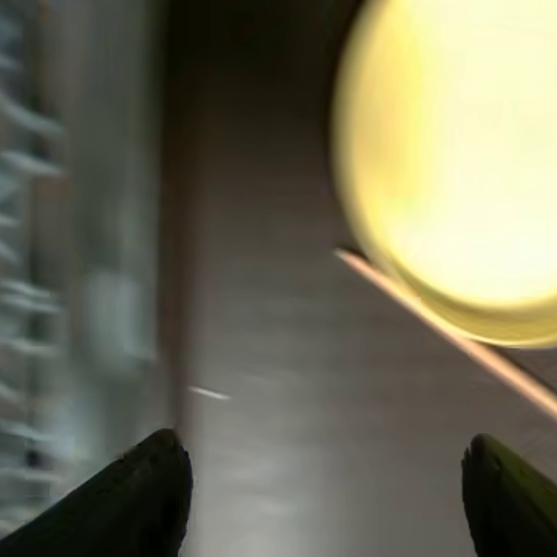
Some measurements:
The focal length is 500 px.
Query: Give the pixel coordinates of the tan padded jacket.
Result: No tan padded jacket in view.
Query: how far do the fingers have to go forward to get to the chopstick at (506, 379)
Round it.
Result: Approximately 14 cm.
